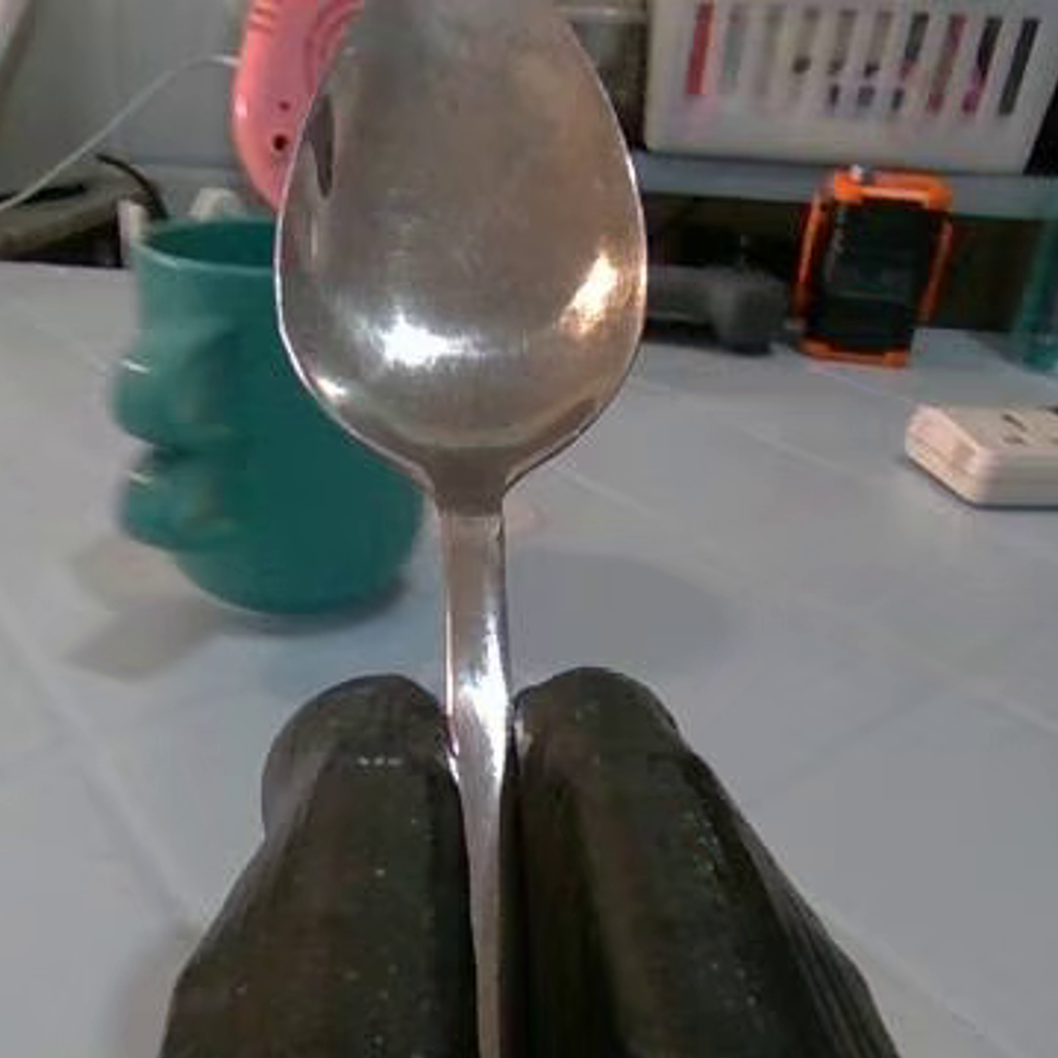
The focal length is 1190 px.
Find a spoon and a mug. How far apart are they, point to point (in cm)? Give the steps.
Spoon: at (459, 248), depth ≈ 12.5 cm
Mug: at (271, 506), depth ≈ 28.9 cm
Difference across the image ≈ 3.9 cm
Depth difference = 28.9 - 12.5 = 16.4 cm
Distance = √(difference across the image² + depth difference²) = √(3.9² + 16.4²) = 16.9 cm
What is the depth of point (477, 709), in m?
0.100
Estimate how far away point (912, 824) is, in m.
0.243
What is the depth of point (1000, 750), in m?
0.270
